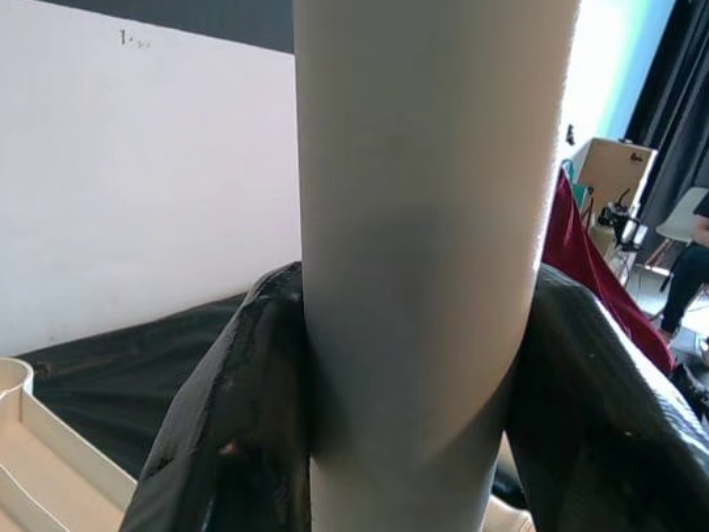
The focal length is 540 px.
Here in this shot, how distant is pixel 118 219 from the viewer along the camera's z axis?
615 millimetres

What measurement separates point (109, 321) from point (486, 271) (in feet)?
2.19

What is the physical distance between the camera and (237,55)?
0.69 meters

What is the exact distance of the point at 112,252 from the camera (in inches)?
24.46

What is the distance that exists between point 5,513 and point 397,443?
459 millimetres

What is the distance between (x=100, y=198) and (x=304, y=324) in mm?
585

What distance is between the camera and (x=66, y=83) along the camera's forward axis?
51.8 centimetres

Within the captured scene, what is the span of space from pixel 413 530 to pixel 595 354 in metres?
0.04

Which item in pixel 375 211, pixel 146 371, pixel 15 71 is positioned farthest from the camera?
pixel 146 371

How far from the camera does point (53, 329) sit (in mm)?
584

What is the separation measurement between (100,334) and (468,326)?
0.67 meters

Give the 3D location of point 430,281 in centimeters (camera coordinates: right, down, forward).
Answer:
(0.9, 0.2, 6.2)

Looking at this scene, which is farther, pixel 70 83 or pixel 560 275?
pixel 70 83

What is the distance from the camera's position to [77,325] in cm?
60.9

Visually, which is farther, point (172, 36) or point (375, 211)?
point (172, 36)

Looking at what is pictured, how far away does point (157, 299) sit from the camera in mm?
701

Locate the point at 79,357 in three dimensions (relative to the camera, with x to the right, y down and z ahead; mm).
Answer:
(-315, 105, 603)

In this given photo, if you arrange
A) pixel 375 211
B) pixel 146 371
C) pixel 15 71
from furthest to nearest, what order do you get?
pixel 146 371 → pixel 15 71 → pixel 375 211

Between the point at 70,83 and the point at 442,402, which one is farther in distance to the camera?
the point at 70,83

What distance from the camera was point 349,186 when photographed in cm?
6.2

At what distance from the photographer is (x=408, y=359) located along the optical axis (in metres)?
0.07

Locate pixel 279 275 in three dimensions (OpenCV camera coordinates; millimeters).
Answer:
(-12, 2, 87)

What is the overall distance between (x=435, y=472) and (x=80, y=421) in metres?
0.54
